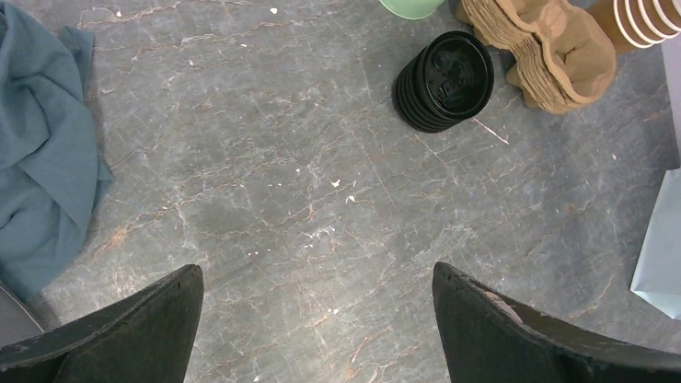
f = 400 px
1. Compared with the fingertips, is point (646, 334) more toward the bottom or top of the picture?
Bottom.
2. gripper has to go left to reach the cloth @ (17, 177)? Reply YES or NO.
YES
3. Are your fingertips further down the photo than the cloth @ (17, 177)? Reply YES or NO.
YES.
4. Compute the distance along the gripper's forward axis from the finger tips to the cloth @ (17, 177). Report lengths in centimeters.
About 15.7 centimeters.
